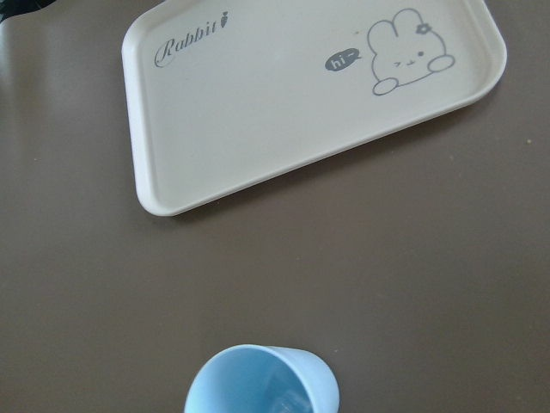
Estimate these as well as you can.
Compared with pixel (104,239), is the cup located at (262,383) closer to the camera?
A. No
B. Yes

B

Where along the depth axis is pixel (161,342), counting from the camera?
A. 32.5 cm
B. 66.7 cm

A

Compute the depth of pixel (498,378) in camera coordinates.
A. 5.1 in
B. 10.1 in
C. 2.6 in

B

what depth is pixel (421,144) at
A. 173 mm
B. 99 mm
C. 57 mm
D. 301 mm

D

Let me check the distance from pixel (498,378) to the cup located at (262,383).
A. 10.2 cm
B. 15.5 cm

B

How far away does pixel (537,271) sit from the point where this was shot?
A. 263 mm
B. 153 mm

A

